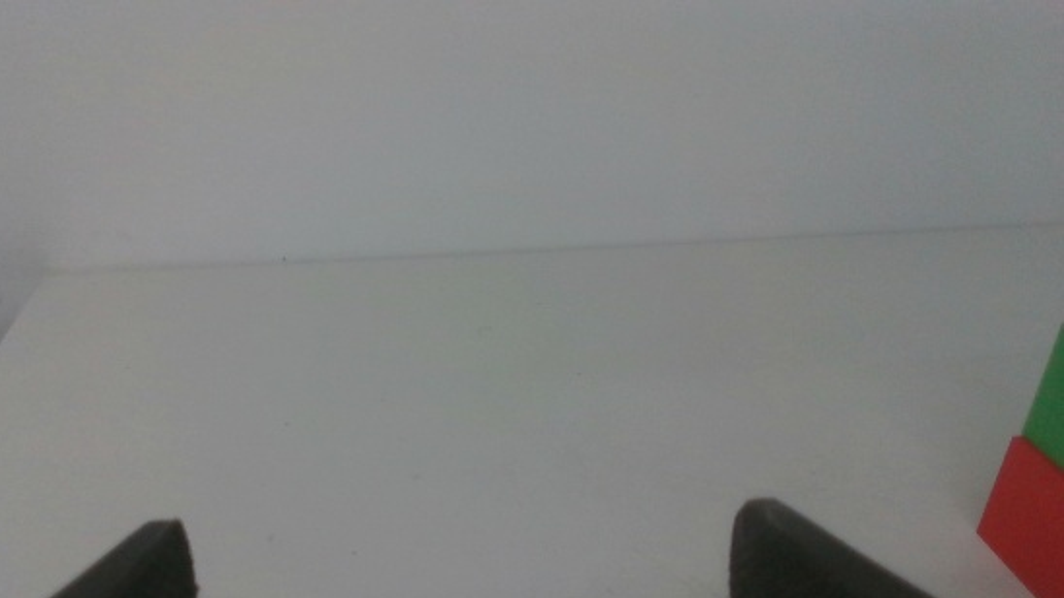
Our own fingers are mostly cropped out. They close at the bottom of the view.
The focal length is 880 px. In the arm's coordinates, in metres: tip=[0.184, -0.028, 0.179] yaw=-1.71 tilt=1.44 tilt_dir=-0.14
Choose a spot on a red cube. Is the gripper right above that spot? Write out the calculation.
Red cube: at (1026, 523)
Where the gripper would land: below the image
Offset right in the image ≈ 0.231 m
Offset up in the image ≈ 0.185 m
Image right, in the arm's axes = (cos(yaw), sin(yaw)) = (cos(-1.71), sin(-1.71)) = (-0.139, -0.990)
Image up, in the arm's axes = (-sin(yaw), cos(yaw)) = (0.990, -0.139)
Move = offset right × image right + offset up × image up = 0.231 × (-0.139, -0.990) + 0.185 × (0.990, -0.139) = (0.151, -0.254) m
Goal = tip + move = (0.184, -0.028) + (0.151, -0.254) = (0.335, -0.282) m
Length of the move = √(0.151² + (-0.254)²) = 0.295 m
Lined up (within 0.02 m)? 0.295 ≥ 0.02, so no
